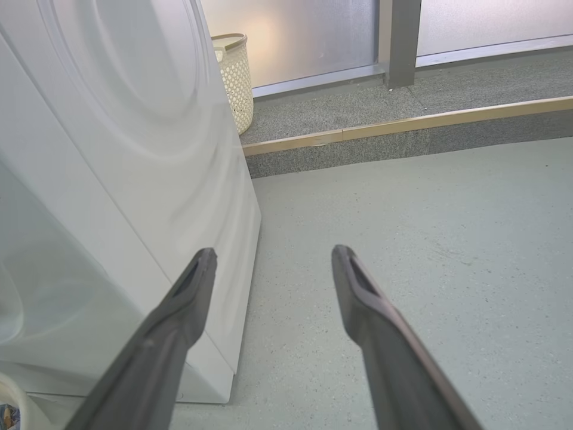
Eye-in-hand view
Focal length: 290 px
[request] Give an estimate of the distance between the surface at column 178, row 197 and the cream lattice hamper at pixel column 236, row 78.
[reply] 591mm
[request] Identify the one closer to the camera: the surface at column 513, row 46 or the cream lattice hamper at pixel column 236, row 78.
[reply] the cream lattice hamper at pixel column 236, row 78
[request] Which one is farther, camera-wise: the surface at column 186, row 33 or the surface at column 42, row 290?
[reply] the surface at column 186, row 33
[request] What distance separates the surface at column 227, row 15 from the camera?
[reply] 972mm
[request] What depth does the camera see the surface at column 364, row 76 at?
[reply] 1048mm
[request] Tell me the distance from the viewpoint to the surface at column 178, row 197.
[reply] 349mm
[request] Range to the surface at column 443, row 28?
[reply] 989mm
